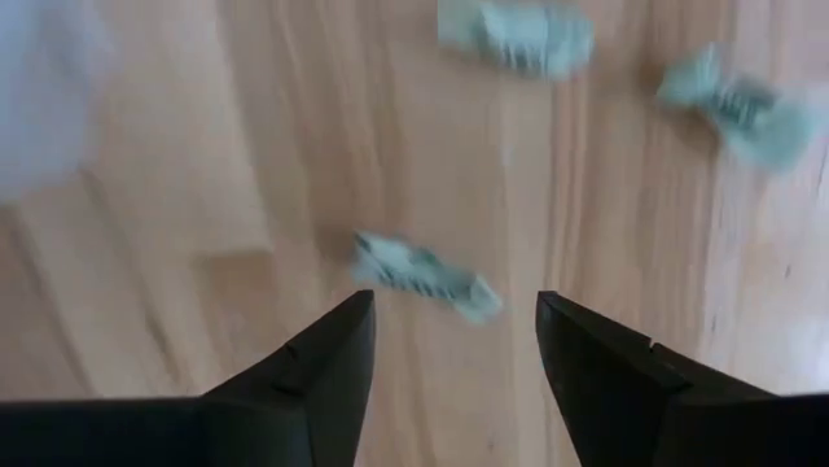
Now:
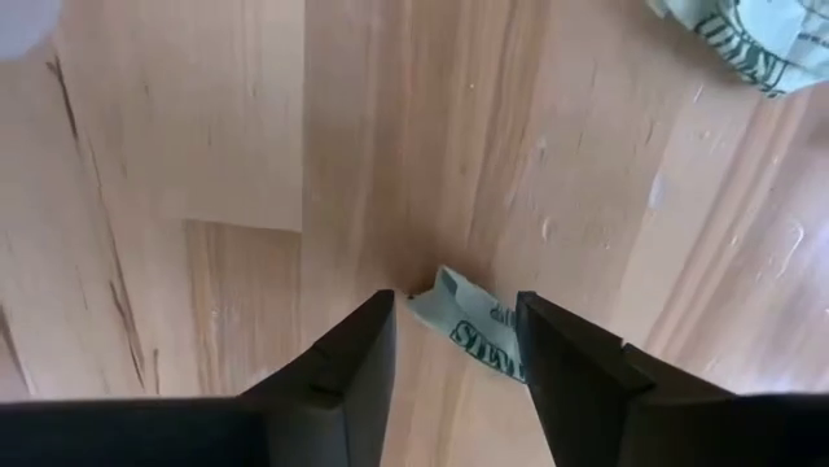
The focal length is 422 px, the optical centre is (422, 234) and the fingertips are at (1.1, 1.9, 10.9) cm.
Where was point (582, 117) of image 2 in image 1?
[434, 117]
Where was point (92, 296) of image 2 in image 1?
[132, 320]
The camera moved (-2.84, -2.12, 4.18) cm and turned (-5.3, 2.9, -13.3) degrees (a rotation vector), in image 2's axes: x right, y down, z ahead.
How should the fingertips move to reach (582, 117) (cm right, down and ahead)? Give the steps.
In image 1: (434, 117)
Lens distortion: small
With the camera's turn undone = (434, 117) rotated by (5.3, -2.9, 13.3) degrees = (445, 78)
Parallax in x = 445 - 582 = -137 px
Pixels from centre = 445 - 422 = 23 px
Depth = (focal length * move right - pixels from centre * move ahead) / parallax = (422 * (-2.84) - 23 * 4.18) / (-137) = (-1198.48 - 96.14) / (-137) = -1294.62 / (-137) = 9.4 cm
Right of the camera = (x - centre x) * depth / focal length = (582 - 422) * 9.4 / 422 = 3.6 cm
Down from the camera = (y - centre y) * depth / focal length = (117 - 234) * 9.4 / 422 = -2.6 cm
From the fingertips = (right, down, depth) - fingertips = (3.6, -2.6, 9.4) - (1.1, 1.9, 10.9) = (2.5, -4.5, -1.5) cm
Between the fingers? no
